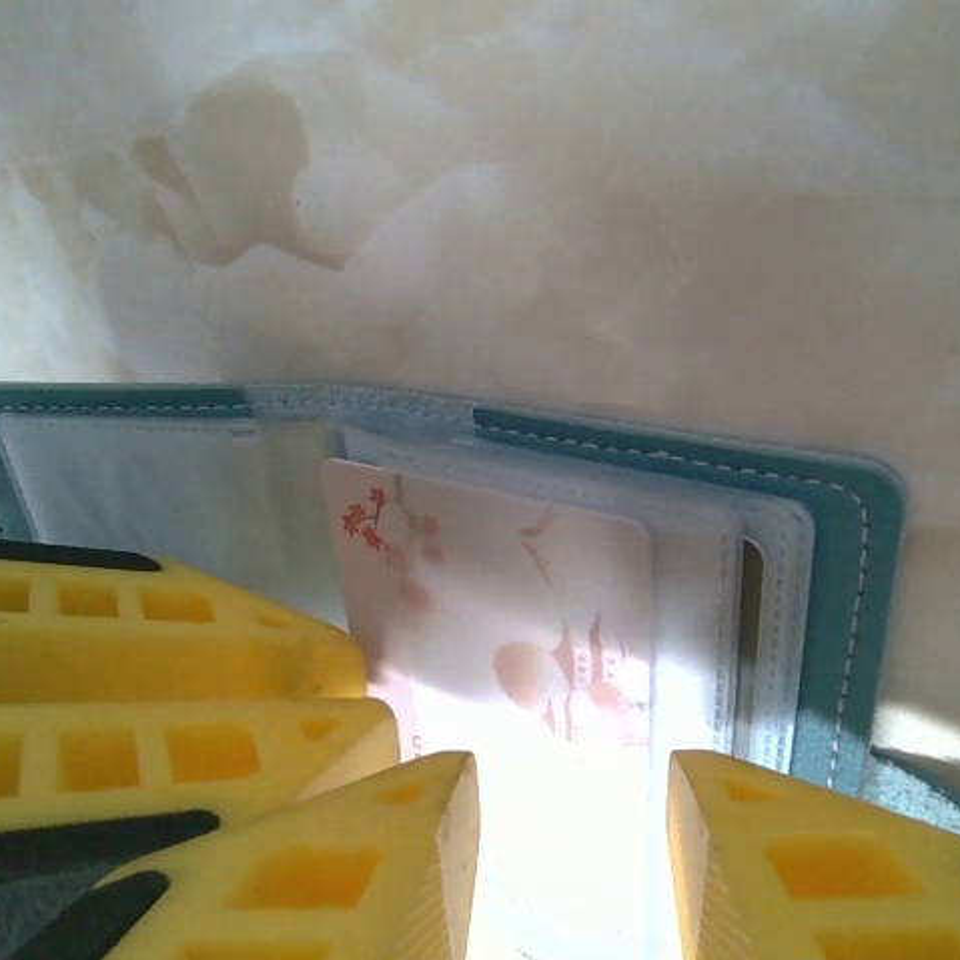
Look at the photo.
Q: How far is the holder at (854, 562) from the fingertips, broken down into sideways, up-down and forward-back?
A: 3 cm to the right / 2 cm up / 1 cm forward
